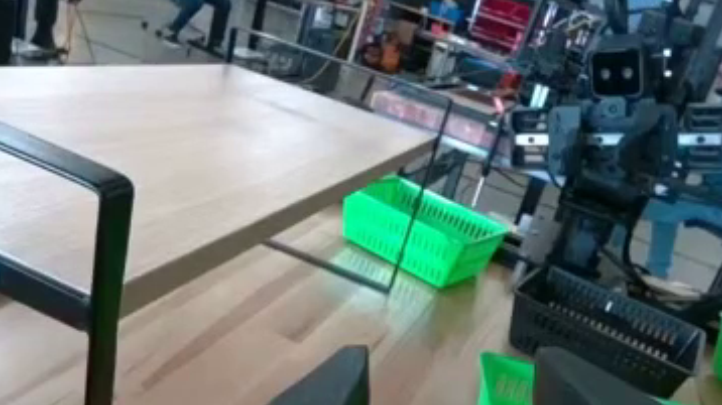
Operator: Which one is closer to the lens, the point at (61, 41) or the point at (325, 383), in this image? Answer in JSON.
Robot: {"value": "point at (325, 383)"}
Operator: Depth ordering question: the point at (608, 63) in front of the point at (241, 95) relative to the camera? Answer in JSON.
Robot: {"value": false}
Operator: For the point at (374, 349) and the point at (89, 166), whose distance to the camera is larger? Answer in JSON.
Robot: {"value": "point at (374, 349)"}
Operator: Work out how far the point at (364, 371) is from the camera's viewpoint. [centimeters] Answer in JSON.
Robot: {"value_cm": 9.2}
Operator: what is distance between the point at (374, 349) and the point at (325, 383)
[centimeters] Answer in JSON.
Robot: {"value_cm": 41.2}
